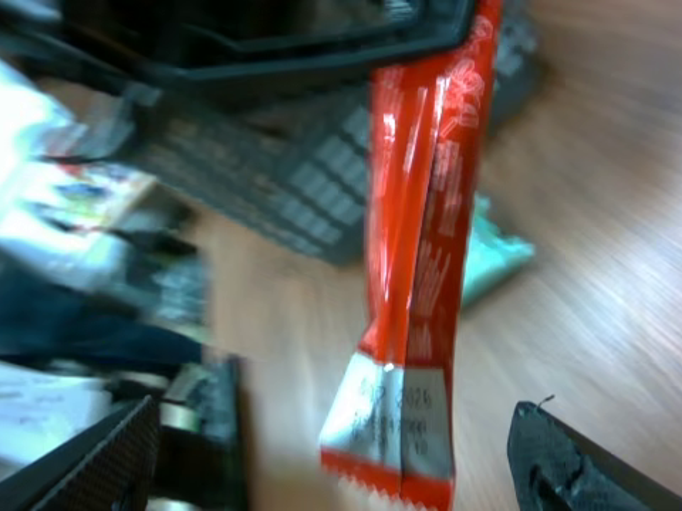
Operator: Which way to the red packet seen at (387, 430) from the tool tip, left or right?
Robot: right
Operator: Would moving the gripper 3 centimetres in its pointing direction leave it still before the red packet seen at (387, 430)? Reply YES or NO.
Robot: NO
